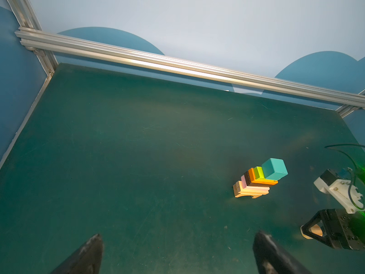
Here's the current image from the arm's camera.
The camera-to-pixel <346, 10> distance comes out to 458 mm.
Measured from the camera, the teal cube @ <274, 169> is 297 mm away.
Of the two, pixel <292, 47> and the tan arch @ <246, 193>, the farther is pixel <292, 47>.
